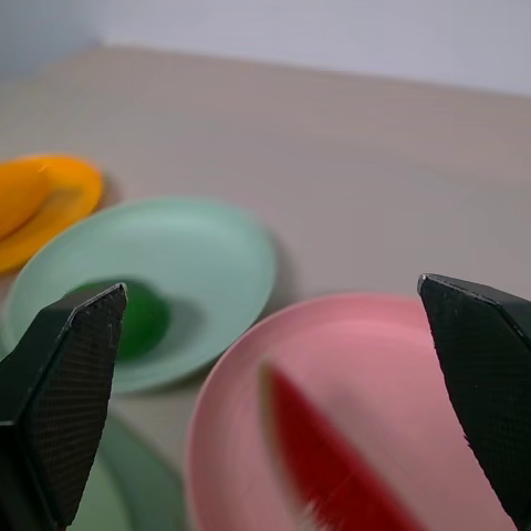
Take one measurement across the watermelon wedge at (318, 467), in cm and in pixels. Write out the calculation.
Actual size ≈ 3.8 cm
Edge pixels: (289, 493), (348, 443)
Size in the image = √((348 - 289)² + (493 - 443)²) = 77 px
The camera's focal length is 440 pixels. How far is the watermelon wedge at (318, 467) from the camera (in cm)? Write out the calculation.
Distance from the camera = focal length × actual size / size in the image = 440 × 3.8 / 77 = 21.7 cm
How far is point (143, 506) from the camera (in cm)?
21.5
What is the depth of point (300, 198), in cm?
41.1
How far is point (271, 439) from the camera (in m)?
0.222
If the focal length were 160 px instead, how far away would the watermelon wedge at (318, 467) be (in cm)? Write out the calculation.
Distance from the camera = focal length × actual size / size in the image = 160 × 3.8 / 77 = 7.9 cm
